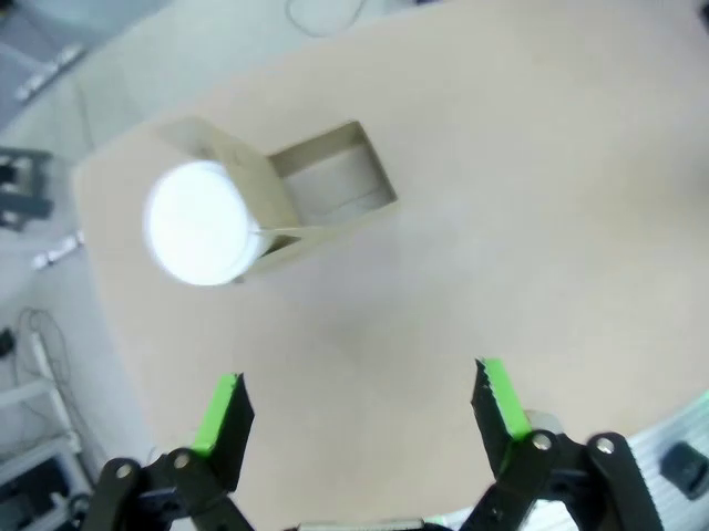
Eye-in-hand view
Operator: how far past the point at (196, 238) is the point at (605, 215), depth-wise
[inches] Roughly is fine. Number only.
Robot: 5
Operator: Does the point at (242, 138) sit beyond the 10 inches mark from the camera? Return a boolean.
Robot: True
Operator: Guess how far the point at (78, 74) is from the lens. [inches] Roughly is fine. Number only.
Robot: 54
